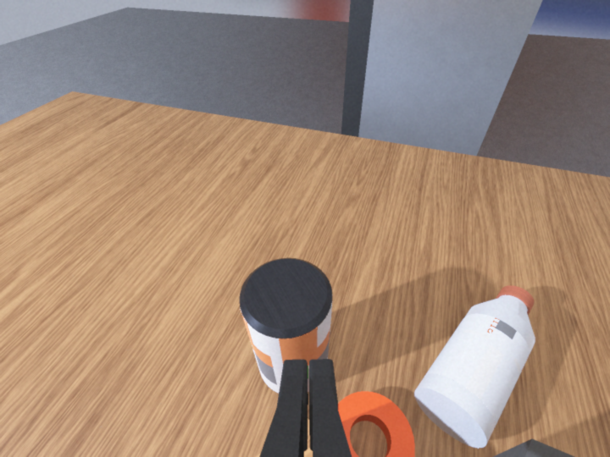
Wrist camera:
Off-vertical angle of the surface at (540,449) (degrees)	41
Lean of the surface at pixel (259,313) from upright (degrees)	90
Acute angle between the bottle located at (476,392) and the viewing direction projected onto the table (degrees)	45
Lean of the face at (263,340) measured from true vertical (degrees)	0
